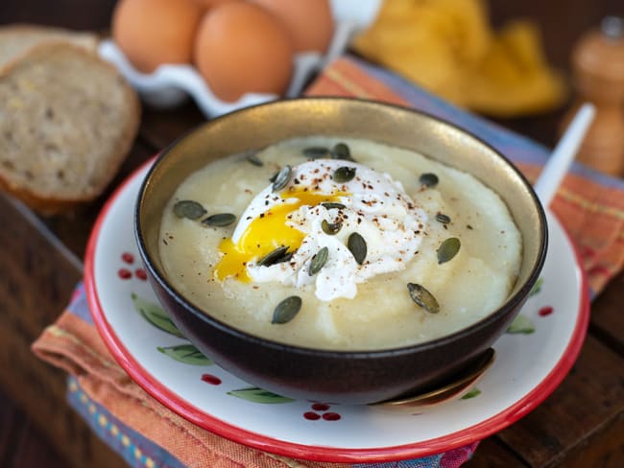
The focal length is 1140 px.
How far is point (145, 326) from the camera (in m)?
0.455
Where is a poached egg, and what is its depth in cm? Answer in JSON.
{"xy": [324, 226], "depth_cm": 43.2}
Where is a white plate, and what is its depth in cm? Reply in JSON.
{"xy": [331, 420], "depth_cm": 42.7}
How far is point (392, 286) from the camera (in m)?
0.426
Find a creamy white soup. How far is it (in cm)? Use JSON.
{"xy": [341, 244], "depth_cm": 42.8}
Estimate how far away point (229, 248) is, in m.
0.443
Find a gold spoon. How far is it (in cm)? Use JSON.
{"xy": [444, 390], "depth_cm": 42.4}
